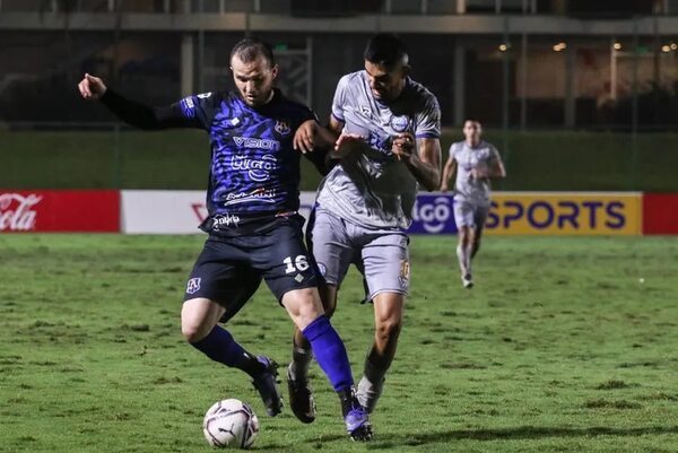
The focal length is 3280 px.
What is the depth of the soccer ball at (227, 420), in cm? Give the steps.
Opposite edges: (202, 424), (259, 424)
Physical size: about 29.0 cm
Size in pixels = 259 - 202 = 57 px
Depth = focal length * physical size / size in pixels = 3280 * 29.0 / 57 = 1668.8 cm
